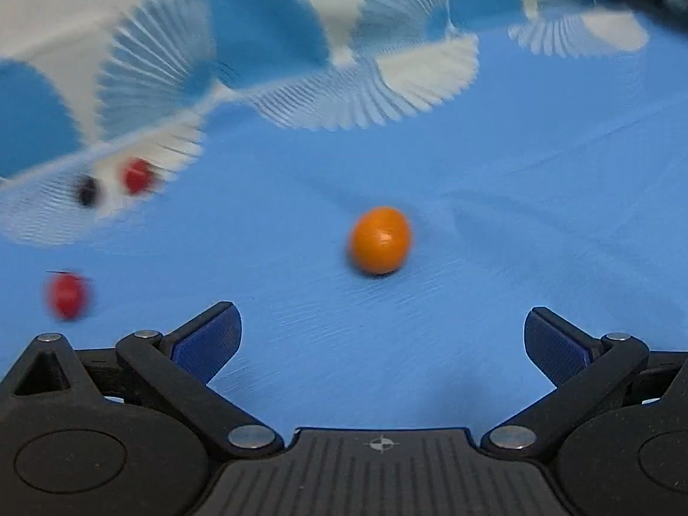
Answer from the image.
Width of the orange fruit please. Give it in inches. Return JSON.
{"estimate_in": 1.4}
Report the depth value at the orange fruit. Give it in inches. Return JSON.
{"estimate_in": 9.7}
